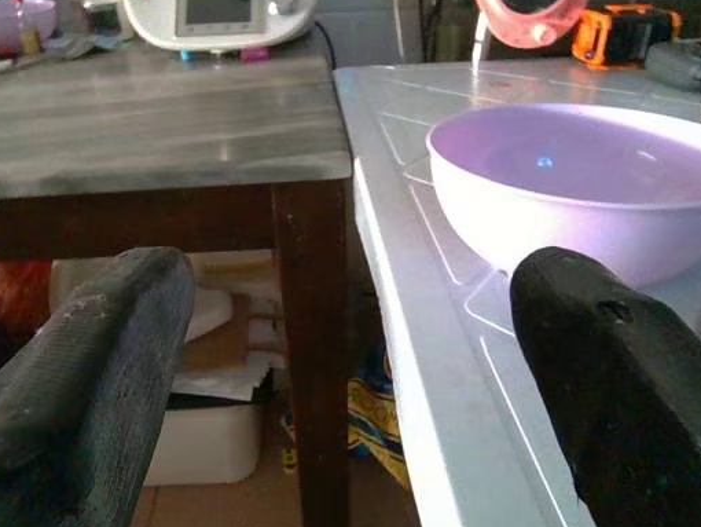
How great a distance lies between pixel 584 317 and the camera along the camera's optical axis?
0.08 metres

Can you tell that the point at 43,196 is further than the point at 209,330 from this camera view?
No

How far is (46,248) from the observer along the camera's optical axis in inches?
18.10

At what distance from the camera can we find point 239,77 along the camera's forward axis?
2.126 feet

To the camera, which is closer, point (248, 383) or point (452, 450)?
point (452, 450)

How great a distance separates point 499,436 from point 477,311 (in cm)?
7.2

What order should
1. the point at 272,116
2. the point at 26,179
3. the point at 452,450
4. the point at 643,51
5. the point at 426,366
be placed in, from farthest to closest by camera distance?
1. the point at 643,51
2. the point at 272,116
3. the point at 26,179
4. the point at 426,366
5. the point at 452,450

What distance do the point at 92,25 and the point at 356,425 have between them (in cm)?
76.0

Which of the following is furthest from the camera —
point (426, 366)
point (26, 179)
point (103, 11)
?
point (103, 11)

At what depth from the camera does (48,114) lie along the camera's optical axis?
53.6 cm

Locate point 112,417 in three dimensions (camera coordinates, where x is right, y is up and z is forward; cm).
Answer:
(-2.8, -1.8, 6.4)

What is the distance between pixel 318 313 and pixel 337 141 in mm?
161

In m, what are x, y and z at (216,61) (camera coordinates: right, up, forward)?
(-0.177, 0.267, 0.720)

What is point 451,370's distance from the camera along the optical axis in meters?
0.22

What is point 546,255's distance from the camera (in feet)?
0.32

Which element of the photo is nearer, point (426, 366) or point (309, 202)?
point (426, 366)

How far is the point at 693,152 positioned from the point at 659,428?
0.890 feet

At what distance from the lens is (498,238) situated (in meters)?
0.24

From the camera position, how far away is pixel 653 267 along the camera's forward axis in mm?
226

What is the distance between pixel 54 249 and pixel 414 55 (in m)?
0.75

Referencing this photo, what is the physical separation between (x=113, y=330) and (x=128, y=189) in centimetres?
38.3

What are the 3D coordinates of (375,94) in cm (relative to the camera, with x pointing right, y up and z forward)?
(2.6, 18.0, 59.3)

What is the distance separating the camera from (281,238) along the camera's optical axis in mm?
472
